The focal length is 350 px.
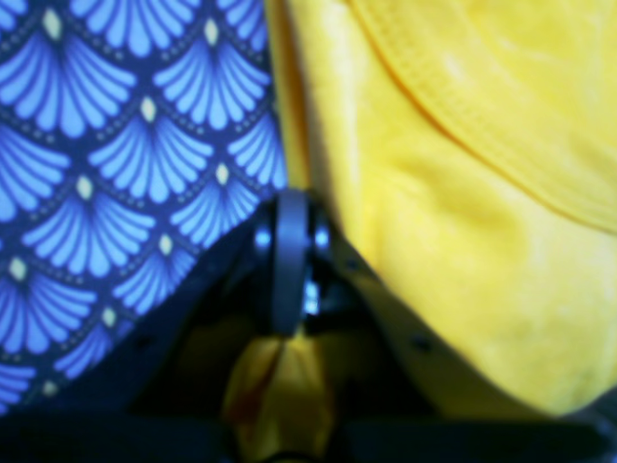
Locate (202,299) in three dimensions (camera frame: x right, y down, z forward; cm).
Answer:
(-2.3, 1.5, 7.5)

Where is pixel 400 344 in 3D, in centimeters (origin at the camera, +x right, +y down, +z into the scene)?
(1.7, 2.1, 6.6)

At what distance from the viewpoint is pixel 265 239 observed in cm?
9.9

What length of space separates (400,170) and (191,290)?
0.09m

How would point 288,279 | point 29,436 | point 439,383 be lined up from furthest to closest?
point 288,279
point 439,383
point 29,436

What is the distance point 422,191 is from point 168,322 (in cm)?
10.1

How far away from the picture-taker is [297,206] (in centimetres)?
10.2

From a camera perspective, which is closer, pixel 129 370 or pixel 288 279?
pixel 129 370

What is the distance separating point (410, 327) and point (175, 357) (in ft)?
0.15

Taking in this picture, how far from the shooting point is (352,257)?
0.304ft

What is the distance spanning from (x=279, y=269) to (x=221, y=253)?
17 millimetres

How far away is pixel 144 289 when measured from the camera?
0.10 m

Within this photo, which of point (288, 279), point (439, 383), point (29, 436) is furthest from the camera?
point (288, 279)

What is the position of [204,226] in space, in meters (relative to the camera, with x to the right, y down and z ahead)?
(-0.033, -0.002, 0.109)

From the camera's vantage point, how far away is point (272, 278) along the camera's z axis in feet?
0.33

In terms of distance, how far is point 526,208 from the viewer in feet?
0.50

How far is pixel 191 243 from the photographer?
10.8 cm

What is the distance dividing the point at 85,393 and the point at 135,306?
5.7 centimetres

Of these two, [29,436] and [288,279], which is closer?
[29,436]

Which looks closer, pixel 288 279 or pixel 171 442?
pixel 171 442

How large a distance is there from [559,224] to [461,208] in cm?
5.6

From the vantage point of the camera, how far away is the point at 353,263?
90 mm

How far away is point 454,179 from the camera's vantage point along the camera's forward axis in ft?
0.45
